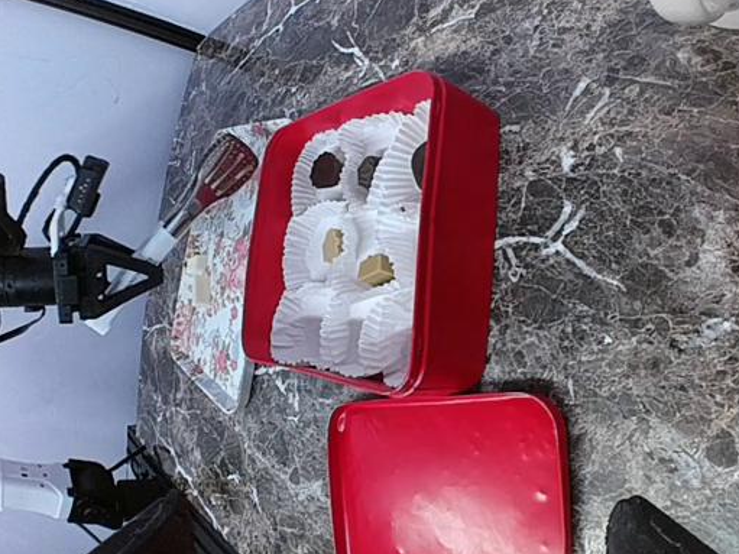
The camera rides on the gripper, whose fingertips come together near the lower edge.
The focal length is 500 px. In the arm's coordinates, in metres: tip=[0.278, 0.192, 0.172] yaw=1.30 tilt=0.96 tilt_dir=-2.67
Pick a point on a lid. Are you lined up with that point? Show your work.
Lid: pixel (451, 486)
Going straight down, the gripper lands at: (640, 441)
Offset right in the picture ≈ -0.115 m
Offset up in the picture ≈ -0.031 m
Picture right, in the arm's axes = (cos(yaw), sin(yaw)) = (cos(1.30), sin(1.30)) = (0.267, 0.964)
Picture up, in the arm's axes = (-sin(yaw), cos(yaw)) = (-0.964, 0.267)
Move = offset right * picture right + offset up * picture up = -0.115 * (0.267, 0.964) + (-0.031) * (-0.964, 0.267) = (-0.001, -0.119) m
Target = tip + move = (0.278, 0.192) + (-0.001, -0.119) = (0.277, 0.073) m
Length of the move = sqrt((-0.001)^2 + (-0.119)^2) = 0.119 m
Lined up (within 0.02 m)? 0.119 >= 0.02, so no
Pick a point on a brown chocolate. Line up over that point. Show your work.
Brown chocolate: pixel (327, 168)
Going straight down, the gripper lands at: (640, 441)
Offset right in the picture ≈ -0.220 m
Offset up in the picture ≈ 0.199 m
Picture right, in the arm's axes = (cos(yaw), sin(yaw)) = (cos(1.30), sin(1.30)) = (0.267, 0.964)
Picture up, in the arm's axes = (-sin(yaw), cos(yaw)) = (-0.964, 0.267)
Move = offset right * picture right + offset up * picture up = -0.220 * (0.267, 0.964) + 0.199 * (-0.964, 0.267) = (-0.251, -0.159) m
Target = tip + move = (0.278, 0.192) + (-0.251, -0.159) = (0.027, 0.033) m
Length of the move = sqrt((-0.251)^2 + (-0.159)^2) = 0.297 m
Already lined up (within 0.02 m)? 0.297 >= 0.02, so no
